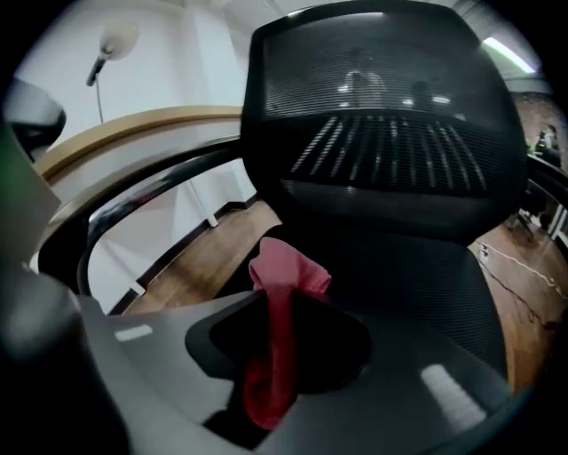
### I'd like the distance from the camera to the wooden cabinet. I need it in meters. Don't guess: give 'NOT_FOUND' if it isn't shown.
NOT_FOUND

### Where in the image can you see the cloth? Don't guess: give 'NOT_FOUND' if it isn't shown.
(287, 266)

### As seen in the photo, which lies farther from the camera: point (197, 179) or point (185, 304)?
point (197, 179)

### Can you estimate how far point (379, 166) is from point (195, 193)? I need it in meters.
1.375 metres

